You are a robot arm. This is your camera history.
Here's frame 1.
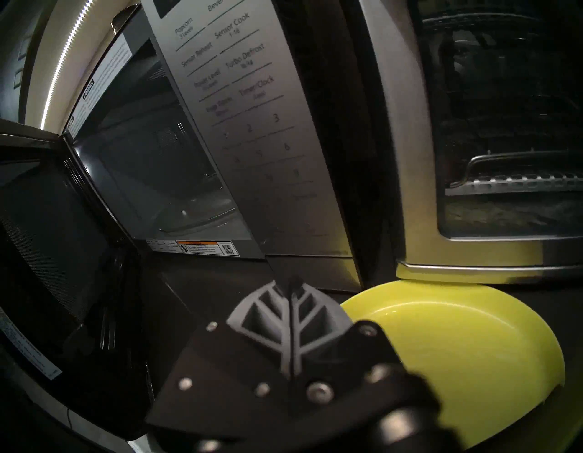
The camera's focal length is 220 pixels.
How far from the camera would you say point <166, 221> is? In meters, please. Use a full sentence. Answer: Along the camera's viewing axis, point <166, 221> is 0.418m out.
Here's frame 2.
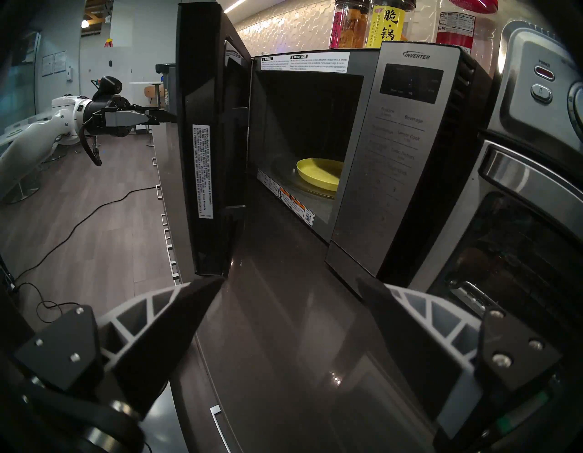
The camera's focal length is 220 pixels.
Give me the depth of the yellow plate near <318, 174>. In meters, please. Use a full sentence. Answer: Seen from the camera, the yellow plate near <318, 174> lies at a depth of 0.507m.
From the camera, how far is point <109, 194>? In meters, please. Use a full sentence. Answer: Looking through the camera, point <109, 194> is about 2.087m away.
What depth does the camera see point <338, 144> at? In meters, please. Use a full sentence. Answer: By my estimate, point <338, 144> is 0.764m from the camera.
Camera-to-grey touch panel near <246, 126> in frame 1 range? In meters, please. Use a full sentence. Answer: The camera sees the grey touch panel near <246, 126> in frame 1 at a depth of 0.135m.
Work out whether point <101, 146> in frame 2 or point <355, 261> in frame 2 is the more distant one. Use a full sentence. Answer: Between point <101, 146> in frame 2 and point <355, 261> in frame 2, the greater distance from the camera belongs to point <101, 146> in frame 2.
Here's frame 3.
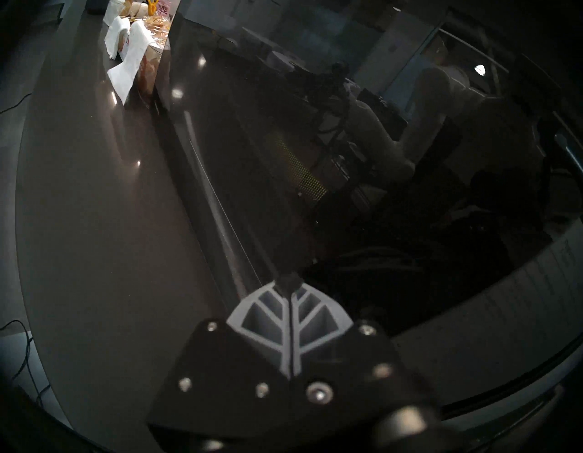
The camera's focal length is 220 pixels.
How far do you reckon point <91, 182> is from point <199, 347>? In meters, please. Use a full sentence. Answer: Point <91, 182> and point <199, 347> sit about 0.267m from each other.
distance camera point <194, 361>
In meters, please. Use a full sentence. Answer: Looking through the camera, point <194, 361> is about 0.059m away.
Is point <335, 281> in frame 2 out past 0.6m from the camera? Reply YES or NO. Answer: NO
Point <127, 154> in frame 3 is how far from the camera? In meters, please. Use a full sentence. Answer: The range from the camera to point <127, 154> in frame 3 is 0.273m.
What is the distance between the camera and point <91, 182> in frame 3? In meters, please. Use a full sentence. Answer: By my estimate, point <91, 182> in frame 3 is 0.221m from the camera.
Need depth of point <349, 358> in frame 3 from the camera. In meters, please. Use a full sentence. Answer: The estimated depth of point <349, 358> in frame 3 from the camera is 0.061m.
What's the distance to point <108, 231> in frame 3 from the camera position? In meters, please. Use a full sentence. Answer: Point <108, 231> in frame 3 has a depth from the camera of 0.202m.
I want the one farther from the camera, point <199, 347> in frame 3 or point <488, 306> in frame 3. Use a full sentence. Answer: From the camera's viewpoint, the farther of point <199, 347> in frame 3 and point <488, 306> in frame 3 is point <488, 306> in frame 3.
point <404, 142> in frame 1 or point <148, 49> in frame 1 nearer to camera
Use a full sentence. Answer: Looking at point <404, 142> in frame 1 and point <148, 49> in frame 1, the camera sits closer to point <404, 142> in frame 1.
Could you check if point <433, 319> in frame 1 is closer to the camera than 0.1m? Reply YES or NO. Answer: NO
